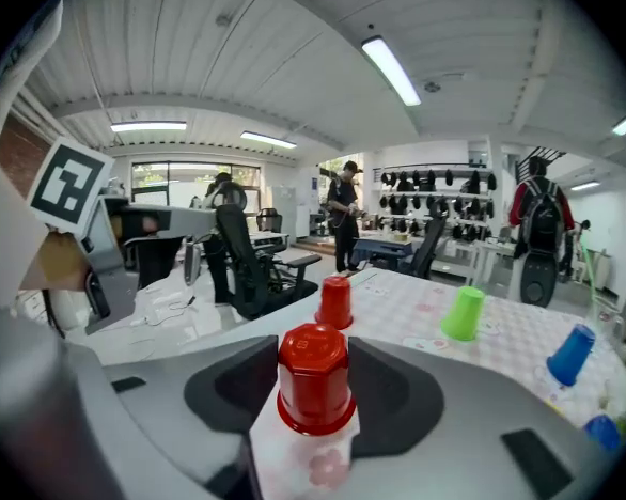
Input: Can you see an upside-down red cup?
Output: yes
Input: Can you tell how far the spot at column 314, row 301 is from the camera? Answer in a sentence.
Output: That's 1.1 ft.
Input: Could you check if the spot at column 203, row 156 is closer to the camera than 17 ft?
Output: yes
